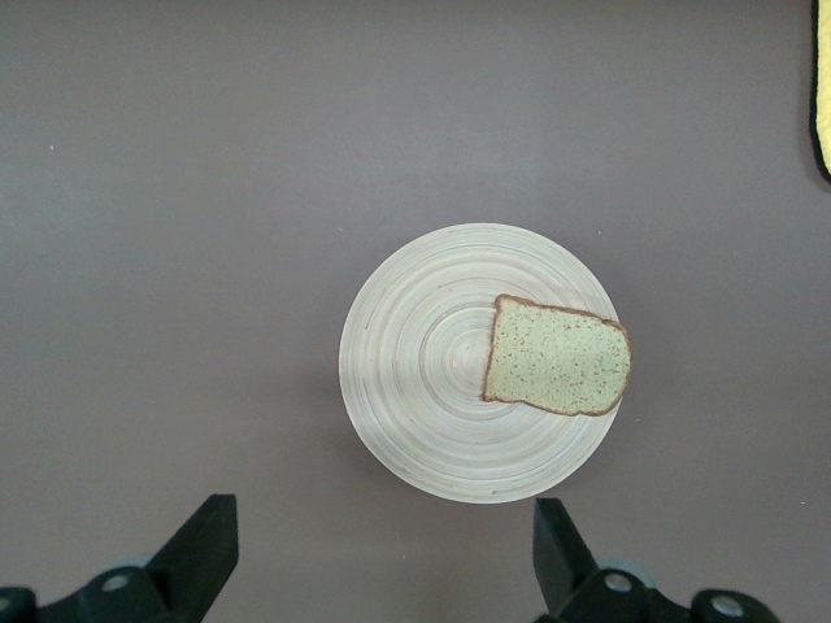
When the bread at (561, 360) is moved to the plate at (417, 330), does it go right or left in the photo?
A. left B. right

A

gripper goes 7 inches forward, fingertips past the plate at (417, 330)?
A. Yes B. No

B

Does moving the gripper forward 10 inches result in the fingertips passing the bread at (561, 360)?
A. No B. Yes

A

